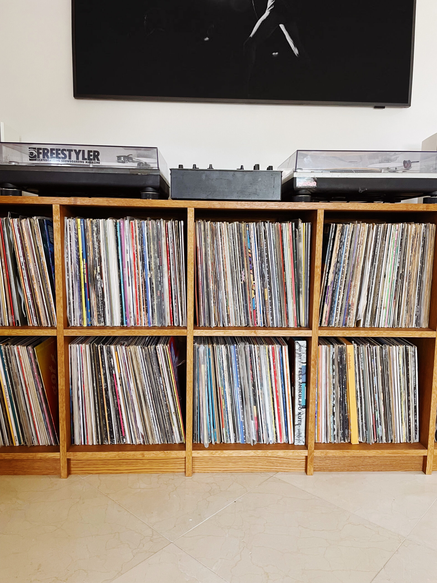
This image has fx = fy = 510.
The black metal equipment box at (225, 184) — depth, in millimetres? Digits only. 1410
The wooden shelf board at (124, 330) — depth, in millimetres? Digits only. 1470
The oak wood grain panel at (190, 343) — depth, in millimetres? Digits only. 1477
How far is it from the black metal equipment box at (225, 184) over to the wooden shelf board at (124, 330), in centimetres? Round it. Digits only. 50
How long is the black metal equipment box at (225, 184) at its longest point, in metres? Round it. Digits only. 0.30
